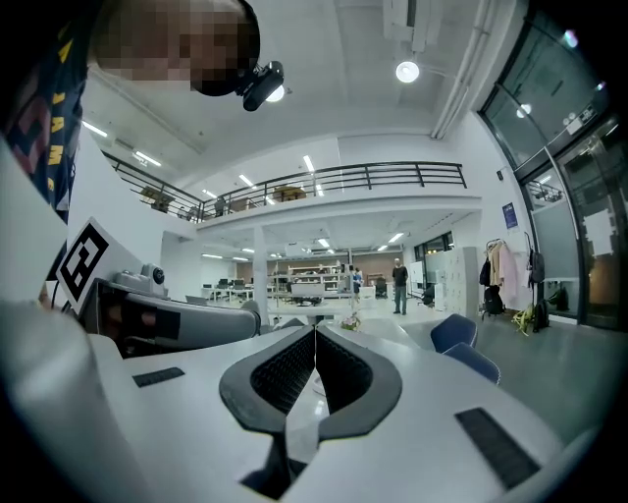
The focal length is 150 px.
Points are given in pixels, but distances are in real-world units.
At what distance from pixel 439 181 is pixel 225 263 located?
8.362 meters

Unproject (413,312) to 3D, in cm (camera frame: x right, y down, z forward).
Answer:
(305.8, 177.0, 402.2)

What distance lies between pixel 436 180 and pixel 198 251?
7969 millimetres

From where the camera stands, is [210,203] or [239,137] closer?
[239,137]

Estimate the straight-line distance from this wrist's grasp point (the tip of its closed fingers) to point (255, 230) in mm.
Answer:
3628

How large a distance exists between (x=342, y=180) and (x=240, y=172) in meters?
4.190

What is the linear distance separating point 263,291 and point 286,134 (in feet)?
13.746

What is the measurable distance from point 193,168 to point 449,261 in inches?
348.77

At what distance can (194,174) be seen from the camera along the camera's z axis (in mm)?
4283

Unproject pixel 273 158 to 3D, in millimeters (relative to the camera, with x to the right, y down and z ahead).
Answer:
(-1465, -3373, 4531)

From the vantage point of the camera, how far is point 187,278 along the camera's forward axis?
177.93 inches

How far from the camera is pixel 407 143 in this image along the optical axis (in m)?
3.115

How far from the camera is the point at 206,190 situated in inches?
222.32

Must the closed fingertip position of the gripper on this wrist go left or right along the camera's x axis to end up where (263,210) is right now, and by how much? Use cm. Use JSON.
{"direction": "left", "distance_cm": 119.9}

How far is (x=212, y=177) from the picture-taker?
4953 mm

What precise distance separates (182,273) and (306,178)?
531.0 centimetres

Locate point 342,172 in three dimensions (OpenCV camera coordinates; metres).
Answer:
(0.664, -2.039, 3.329)

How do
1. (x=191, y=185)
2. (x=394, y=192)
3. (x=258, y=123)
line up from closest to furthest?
(x=394, y=192)
(x=258, y=123)
(x=191, y=185)

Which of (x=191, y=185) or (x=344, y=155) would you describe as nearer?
(x=344, y=155)

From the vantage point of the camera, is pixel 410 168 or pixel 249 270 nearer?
pixel 410 168

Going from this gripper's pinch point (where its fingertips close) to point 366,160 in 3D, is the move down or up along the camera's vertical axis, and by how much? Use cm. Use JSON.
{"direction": "up", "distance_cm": 248.7}

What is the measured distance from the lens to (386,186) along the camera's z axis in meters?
3.060

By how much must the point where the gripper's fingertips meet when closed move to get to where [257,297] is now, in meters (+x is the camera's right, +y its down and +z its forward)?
(-1.293, 0.864, 3.055)

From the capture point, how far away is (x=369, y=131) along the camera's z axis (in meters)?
3.262

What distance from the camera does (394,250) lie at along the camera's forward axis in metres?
5.823

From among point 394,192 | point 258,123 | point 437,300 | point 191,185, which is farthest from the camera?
point 191,185

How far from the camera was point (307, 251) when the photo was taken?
10.888 feet
